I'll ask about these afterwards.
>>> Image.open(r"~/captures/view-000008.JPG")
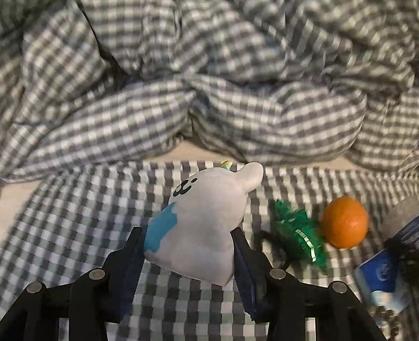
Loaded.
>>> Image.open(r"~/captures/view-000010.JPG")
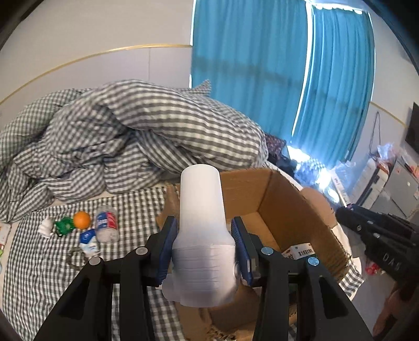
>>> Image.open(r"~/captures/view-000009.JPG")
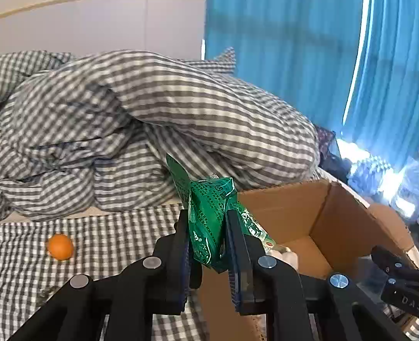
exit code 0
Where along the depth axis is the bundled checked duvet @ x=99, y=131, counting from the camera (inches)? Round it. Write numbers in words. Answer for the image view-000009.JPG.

Seventeen inches

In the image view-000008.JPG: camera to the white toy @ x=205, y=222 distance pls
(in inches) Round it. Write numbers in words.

Four inches

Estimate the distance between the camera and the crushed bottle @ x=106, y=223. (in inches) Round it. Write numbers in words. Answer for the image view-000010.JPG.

Thirteen inches

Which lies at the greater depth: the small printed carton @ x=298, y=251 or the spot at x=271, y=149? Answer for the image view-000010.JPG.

The spot at x=271, y=149

